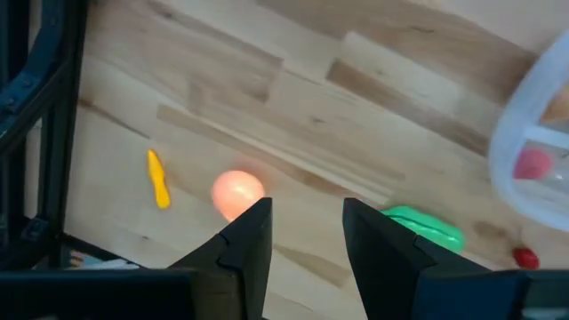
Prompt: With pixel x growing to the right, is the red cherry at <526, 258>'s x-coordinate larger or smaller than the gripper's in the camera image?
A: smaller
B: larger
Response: B

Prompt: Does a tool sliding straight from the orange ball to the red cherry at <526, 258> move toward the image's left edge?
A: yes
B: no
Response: B

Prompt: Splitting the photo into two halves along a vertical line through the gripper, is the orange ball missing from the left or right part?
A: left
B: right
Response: B

